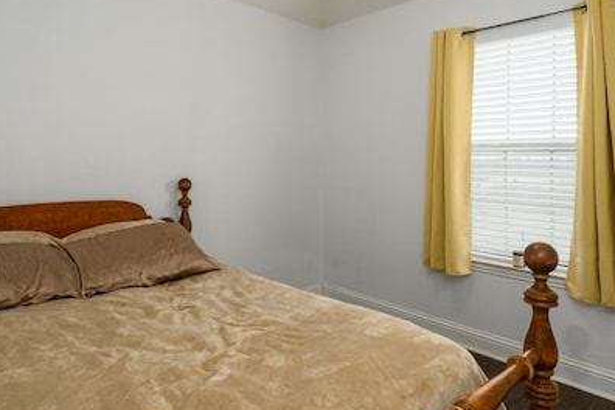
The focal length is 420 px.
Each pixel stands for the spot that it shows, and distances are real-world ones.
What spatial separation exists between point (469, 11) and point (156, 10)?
84.8 inches

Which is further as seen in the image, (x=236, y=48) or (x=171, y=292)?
(x=236, y=48)

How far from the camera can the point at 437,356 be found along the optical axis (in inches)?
52.2

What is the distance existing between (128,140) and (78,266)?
97 centimetres

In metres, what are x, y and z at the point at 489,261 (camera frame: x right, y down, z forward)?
(1.20, 0.36, 2.88)

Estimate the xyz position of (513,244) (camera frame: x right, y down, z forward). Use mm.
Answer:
(1327, 240, 2806)

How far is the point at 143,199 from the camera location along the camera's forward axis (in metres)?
2.77

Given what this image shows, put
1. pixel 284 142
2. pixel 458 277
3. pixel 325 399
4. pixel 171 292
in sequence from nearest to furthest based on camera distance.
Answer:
pixel 325 399 → pixel 171 292 → pixel 458 277 → pixel 284 142

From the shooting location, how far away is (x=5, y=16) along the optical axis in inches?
84.0

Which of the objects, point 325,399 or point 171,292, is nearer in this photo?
point 325,399

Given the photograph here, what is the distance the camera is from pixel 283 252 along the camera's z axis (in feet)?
11.9

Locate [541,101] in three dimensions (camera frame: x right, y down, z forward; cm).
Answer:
(144, -65, 259)

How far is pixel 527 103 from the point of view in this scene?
8.68 ft

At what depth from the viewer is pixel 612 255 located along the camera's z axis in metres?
2.30

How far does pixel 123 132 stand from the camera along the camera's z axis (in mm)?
2640

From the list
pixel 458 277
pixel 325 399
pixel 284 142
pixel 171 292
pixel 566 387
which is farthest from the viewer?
pixel 284 142

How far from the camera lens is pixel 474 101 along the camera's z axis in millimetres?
2868

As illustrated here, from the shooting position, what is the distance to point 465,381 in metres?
1.31

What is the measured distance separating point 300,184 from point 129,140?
5.06 feet

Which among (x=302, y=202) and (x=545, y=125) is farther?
(x=302, y=202)

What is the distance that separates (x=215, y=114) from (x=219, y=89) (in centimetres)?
20

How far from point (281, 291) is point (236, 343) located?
576 millimetres

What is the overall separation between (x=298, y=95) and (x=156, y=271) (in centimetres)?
209
